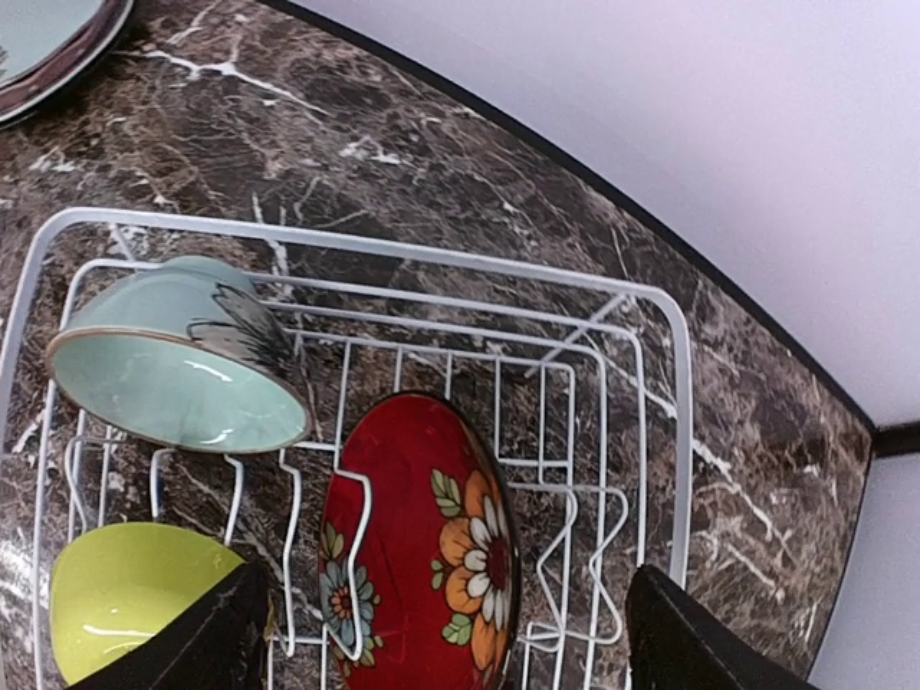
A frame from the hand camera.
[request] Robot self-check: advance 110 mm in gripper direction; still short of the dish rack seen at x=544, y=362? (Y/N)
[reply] Y
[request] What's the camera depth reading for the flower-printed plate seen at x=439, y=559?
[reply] about 187 mm
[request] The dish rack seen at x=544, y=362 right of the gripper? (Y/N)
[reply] Y
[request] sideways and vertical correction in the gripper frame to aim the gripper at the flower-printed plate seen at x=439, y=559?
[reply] left 4 mm / down 71 mm
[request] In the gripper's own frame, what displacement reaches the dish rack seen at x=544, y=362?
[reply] right 60 mm / down 53 mm / forward 207 mm
